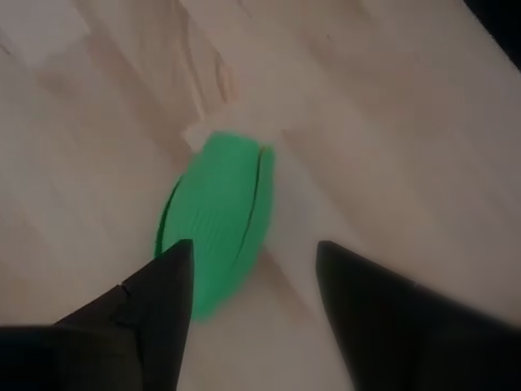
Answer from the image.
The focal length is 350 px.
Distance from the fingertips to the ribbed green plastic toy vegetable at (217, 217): 4.9 cm.
